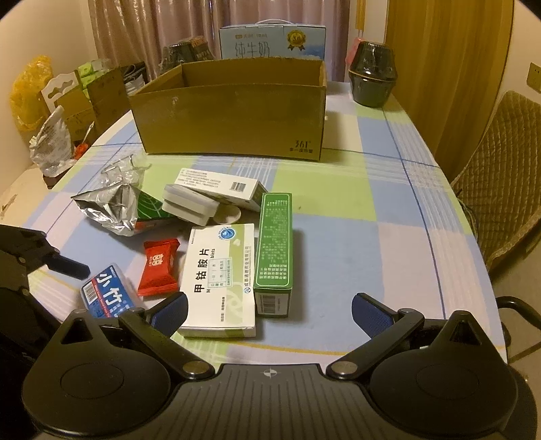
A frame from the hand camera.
the green box @ (274, 250) longest visible dimension (inches) = 4.9
range the white medicine box @ (220, 288) to the open cardboard box @ (233, 108) (inches) = 10.6
spatial distance the green box @ (274, 250) to the milk carton @ (271, 41) (inches) = 22.8
nearer to lens (the checked tablecloth @ (355, 237) / the open cardboard box @ (233, 108)) = checked tablecloth
the green box @ (274, 250) measured width (inches) = 1.2
